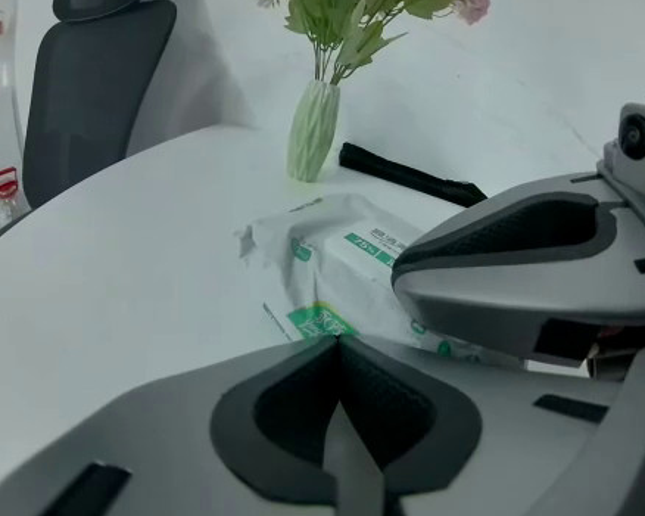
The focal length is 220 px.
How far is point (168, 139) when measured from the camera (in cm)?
47.3

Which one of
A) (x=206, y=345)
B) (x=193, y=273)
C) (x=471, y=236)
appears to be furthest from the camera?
(x=193, y=273)

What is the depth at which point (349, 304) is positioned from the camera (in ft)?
0.422

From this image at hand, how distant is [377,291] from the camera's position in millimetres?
129

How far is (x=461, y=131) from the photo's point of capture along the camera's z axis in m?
0.416

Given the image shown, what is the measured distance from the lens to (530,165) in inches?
17.19

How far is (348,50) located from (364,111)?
27.9 centimetres

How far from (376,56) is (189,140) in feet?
1.320

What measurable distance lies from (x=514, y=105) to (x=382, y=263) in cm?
59.6

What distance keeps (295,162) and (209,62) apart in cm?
38.5

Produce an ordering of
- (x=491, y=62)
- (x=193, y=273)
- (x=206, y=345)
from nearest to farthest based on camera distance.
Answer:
(x=206, y=345)
(x=193, y=273)
(x=491, y=62)

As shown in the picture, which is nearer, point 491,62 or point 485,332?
point 485,332

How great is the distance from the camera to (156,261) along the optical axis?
0.477ft

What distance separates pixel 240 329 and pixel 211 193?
0.534 feet

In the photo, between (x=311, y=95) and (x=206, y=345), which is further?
(x=311, y=95)

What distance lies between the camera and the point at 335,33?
0.184 metres

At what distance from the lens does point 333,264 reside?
0.134m

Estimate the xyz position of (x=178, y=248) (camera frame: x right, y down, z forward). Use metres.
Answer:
(-0.113, -0.005, 0.160)

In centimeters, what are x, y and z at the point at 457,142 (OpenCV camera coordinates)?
(32.5, -27.4, 43.4)

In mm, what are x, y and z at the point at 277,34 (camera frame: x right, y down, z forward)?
(-104, -452, 321)

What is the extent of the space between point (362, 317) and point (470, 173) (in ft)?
1.855

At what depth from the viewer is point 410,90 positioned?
1.226ft

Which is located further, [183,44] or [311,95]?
[183,44]
